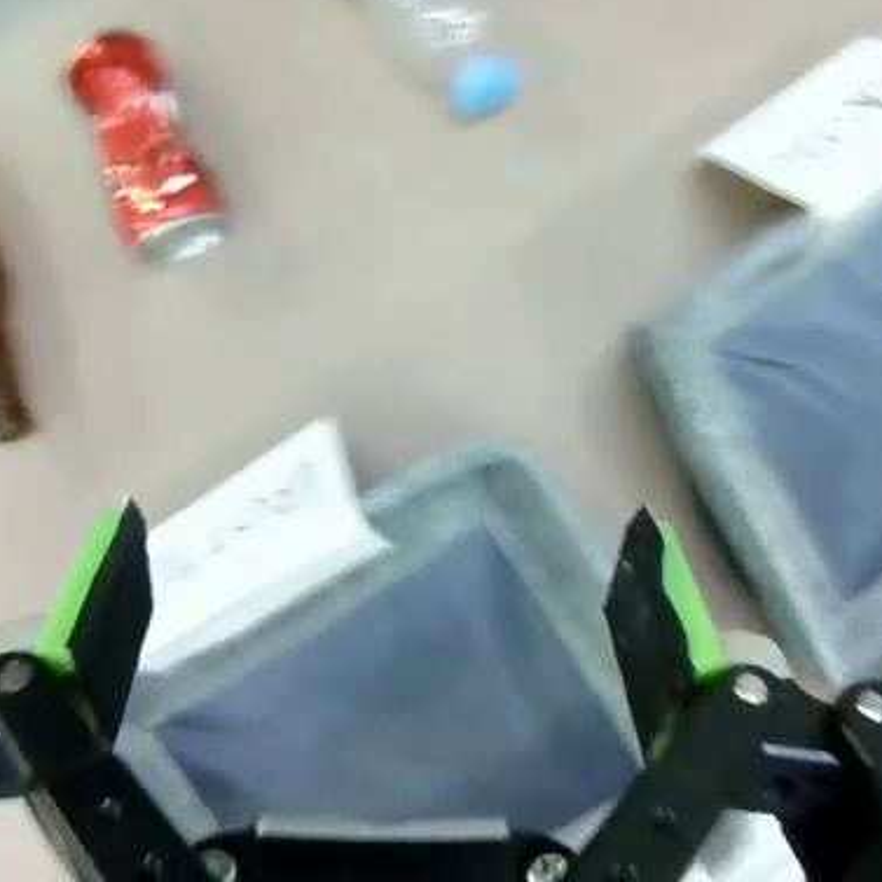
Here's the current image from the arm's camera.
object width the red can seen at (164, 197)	4 centimetres
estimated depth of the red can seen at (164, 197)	42 centimetres
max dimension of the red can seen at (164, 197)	13 centimetres
